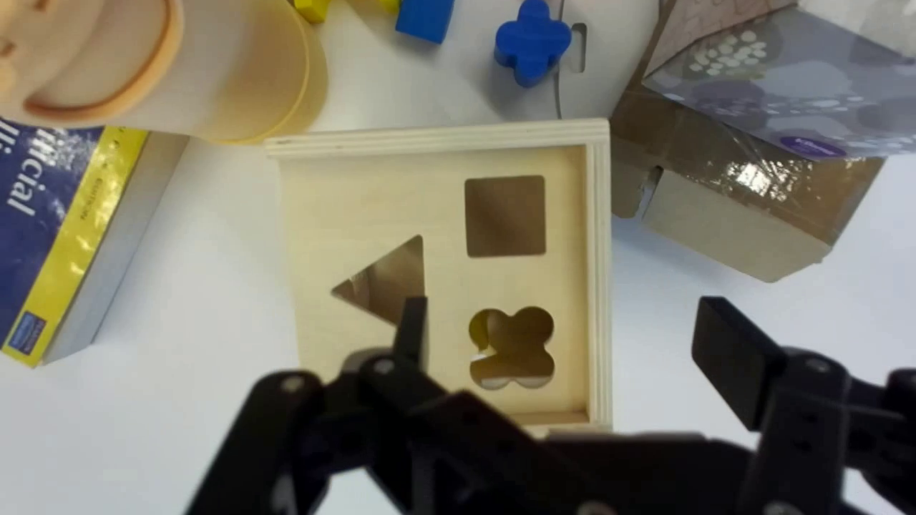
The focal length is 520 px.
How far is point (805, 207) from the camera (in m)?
0.306
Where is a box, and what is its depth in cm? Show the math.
Location: (456, 215)
Endpoints: (293, 289), (609, 273)
Span in the image = √((609 - 293)² + (289 - 273)²) = 316 px
Physical span ≈ 13.6 cm
Depth = focal length × physical span / span in the image = 520 × 13.6 / 316 = 22.4 cm
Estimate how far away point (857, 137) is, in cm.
23.7
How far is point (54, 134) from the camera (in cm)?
30.0
